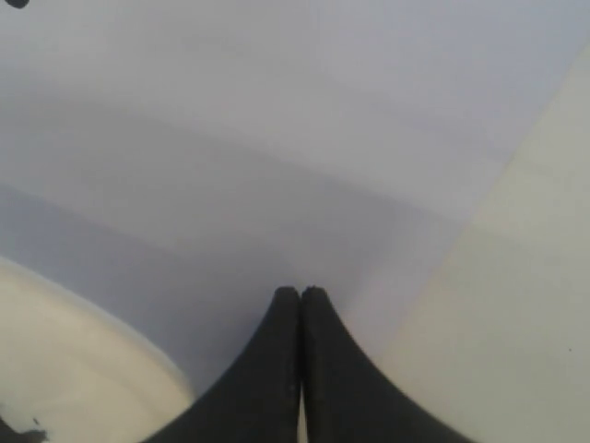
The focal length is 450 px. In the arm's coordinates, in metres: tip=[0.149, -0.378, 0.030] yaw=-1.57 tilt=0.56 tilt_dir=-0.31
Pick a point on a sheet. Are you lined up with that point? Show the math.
Sheet: at (277, 138)
Spot straight below the gripper: (291, 317)
Offset right in the picture ≈ -0.005 m
Offset up in the picture ≈ 0.054 m
Picture right, in the arm's axes = (cos(yaw), sin(yaw)) = (cos(-1.57), sin(-1.57)) = (0.001, -1.000)
Picture up, in the arm's axes = (-sin(yaw), cos(yaw)) = (1.000, 0.001)
Move = offset right * picture right + offset up * picture up = -0.005 * (0.001, -1.000) + 0.054 * (1.000, 0.001) = (0.054, 0.005) m
Goal = tip + move = (0.149, -0.378) + (0.054, 0.005) = (0.203, -0.373) m
Distance to move = sqrt(0.054^2 + 0.005^2) = 0.054 m
Lined up (within 0.02 m)? 0.054 >= 0.02, so no
